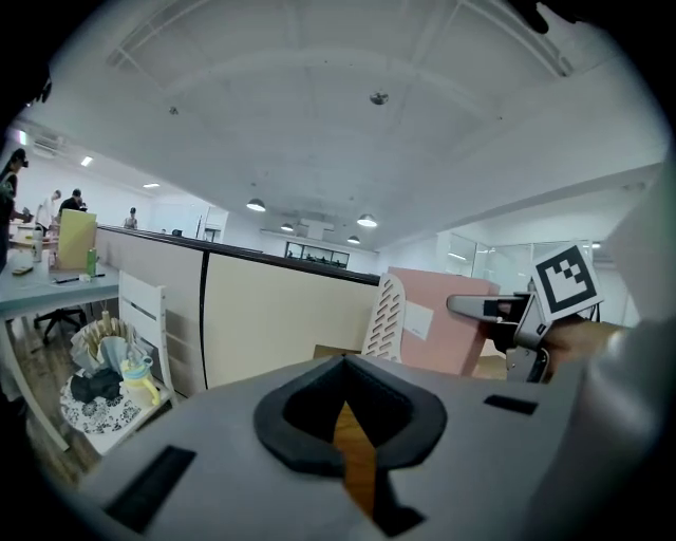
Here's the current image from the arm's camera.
The z-distance from the camera to point (254,175) is 3.86 m.
The z-distance from the camera to point (265,305) is 0.54 m.
Seen from the camera, of point (370,133) and point (341,252) the further one is point (341,252).
Seen from the camera, point (434,162) lies at a depth of 2.49 m.
The estimated depth of point (342,249) from the camera is 7.17 m.
